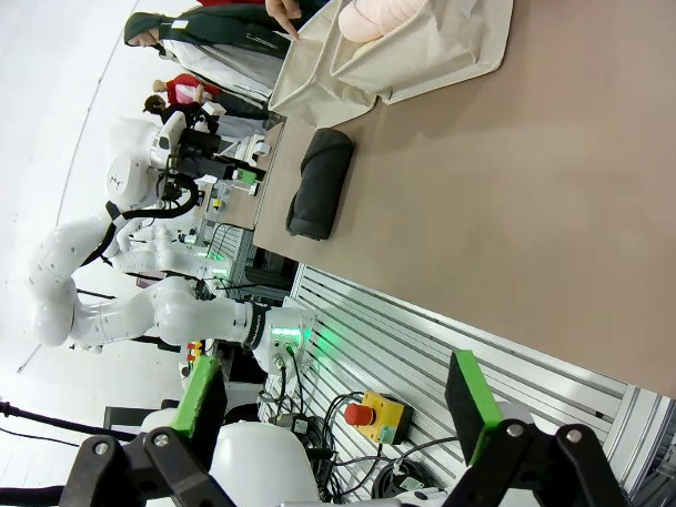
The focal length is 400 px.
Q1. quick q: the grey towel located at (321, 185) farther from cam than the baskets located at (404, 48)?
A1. Yes.

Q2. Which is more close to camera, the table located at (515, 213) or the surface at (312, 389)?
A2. table located at (515, 213)

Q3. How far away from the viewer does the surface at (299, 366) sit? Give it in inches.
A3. 40.5

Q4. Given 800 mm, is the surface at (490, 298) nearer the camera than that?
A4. Yes.

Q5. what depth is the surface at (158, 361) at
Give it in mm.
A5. 4002

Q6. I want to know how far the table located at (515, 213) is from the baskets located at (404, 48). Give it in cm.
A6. 25.8

